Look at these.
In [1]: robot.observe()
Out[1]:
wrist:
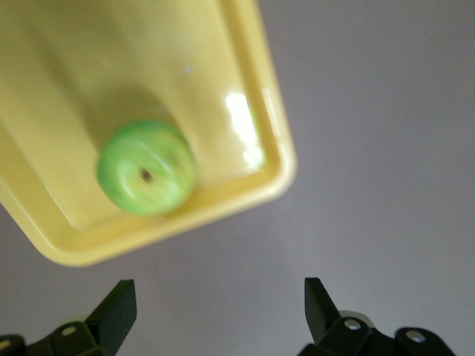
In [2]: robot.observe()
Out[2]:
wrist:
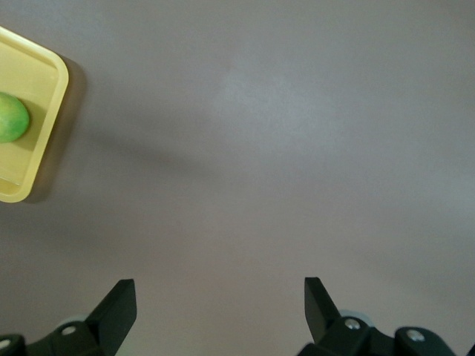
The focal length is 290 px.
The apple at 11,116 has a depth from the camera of 41.9 centimetres.
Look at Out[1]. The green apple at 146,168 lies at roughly 21.6 centimetres from the camera.
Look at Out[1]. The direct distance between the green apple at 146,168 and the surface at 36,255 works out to 19.5 centimetres.
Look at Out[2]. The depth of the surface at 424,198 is 56.2 centimetres.
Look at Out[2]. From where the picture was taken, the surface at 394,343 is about 9.9 centimetres away.
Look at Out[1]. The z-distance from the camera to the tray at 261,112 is 26.7 centimetres.
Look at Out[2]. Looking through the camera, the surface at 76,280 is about 55.5 centimetres away.
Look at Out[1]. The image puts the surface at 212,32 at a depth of 24.6 centimetres.
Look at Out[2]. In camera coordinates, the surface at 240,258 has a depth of 56.7 centimetres.
